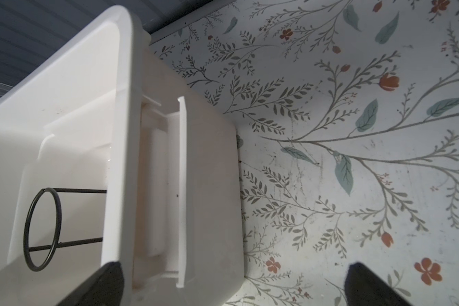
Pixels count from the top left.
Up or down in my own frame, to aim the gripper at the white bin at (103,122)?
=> down
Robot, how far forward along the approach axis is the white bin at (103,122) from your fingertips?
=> 0.219 metres
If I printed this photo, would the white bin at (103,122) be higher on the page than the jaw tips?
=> yes
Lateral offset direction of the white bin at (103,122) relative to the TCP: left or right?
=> left
